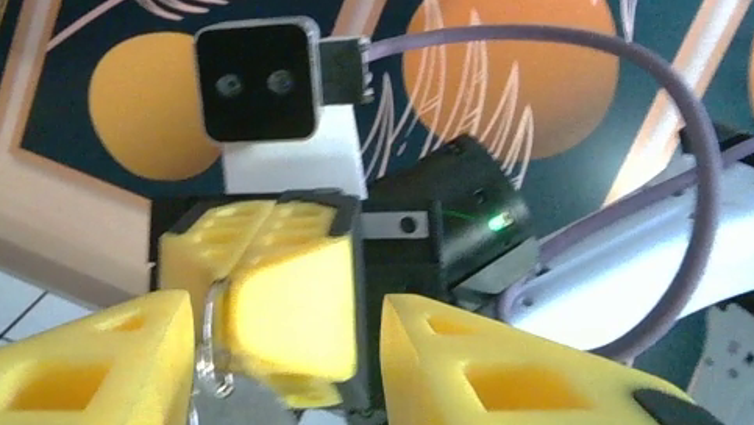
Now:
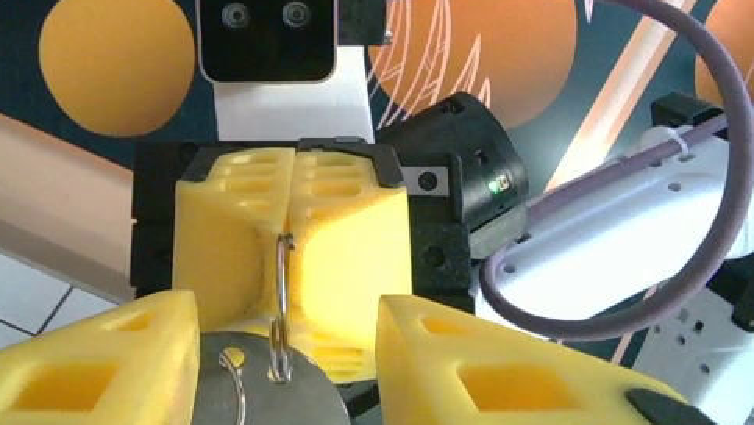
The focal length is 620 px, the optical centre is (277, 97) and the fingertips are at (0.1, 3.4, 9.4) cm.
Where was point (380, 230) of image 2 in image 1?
[320, 275]
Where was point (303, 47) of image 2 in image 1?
[287, 110]
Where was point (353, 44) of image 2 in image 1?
[338, 103]
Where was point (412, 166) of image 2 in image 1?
[395, 211]
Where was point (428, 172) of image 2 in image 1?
[408, 217]
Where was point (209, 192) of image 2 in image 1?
[185, 243]
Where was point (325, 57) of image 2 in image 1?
[307, 118]
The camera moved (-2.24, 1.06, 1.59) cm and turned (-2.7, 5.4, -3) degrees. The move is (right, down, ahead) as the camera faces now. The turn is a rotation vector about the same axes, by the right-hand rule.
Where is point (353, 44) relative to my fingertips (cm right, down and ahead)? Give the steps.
Match in image 1: (338, 103)
Lens distortion: small
Corrected for the turn = (338, 103) rotated by (2.7, -5.4, 3) degrees = (280, 75)
Shift in x = 280 - 353 = -73 px
Pixels from centre = 280 - 277 = 3 px
Depth = (focal length * move right - pixels from centre * move ahead) / shift = (620 * (-2.24) - 3 * 1.59) / (-73) = (-1388.8 - 4.77) / (-73) = -1393.57 / (-73) = 19.1 cm
Right of the camera = (x - centre x) * depth / focal length = (353 - 277) * 19.1 / 620 = 2.3 cm
Down from the camera = (y - centre y) * depth / focal length = (44 - 97) * 19.1 / 620 = -1.6 cm
Offset = (right, down, depth) - fingertips = (2.3, -1.6, 19.1) - (0.1, 3.4, 9.4) = (2.2, -5.0, 9.7) cm
Would closing now pinch that exact spot? no
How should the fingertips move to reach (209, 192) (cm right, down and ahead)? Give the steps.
Match in image 1: (185, 243)
Lens distortion: small
Corrected for the turn = (185, 243) rotated by (2.7, -5.4, 3) degrees = (119, 208)
Shift in x = 119 - 209 = -90 px
Pixels from centre = 119 - 277 = -158 px
Depth = (focal length * move right - pixels from centre * move ahead) / shift = (620 * (-2.24) - (-158) * 1.59) / (-90) = (-1388.8 - (-251.22)) / (-90) = -1137.58 / (-90) = 12.6 cm
Right of the camera = (x - centre x) * depth / focal length = (209 - 277) * 12.6 / 620 = -1.4 cm
Down from the camera = (y - centre y) * depth / focal length = (192 - 97) * 12.6 / 620 = 1.9 cm
Offset = (right, down, depth) - fingertips = (-1.4, 1.9, 12.6) - (0.1, 3.4, 9.4) = (-1.5, -1.5, 3.2) cm
Would closing now pinch that exact spot? no
